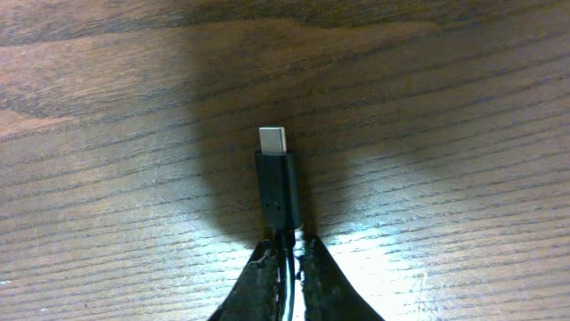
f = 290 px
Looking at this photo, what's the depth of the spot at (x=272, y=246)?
9.0 centimeters.
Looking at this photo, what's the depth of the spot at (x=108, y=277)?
10.6 centimeters.
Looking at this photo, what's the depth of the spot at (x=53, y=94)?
8.3 centimeters.
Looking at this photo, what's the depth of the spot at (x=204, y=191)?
9.1 centimeters.
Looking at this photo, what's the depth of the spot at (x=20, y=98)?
8.4 centimeters.
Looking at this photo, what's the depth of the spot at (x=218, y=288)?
10.4 centimeters.
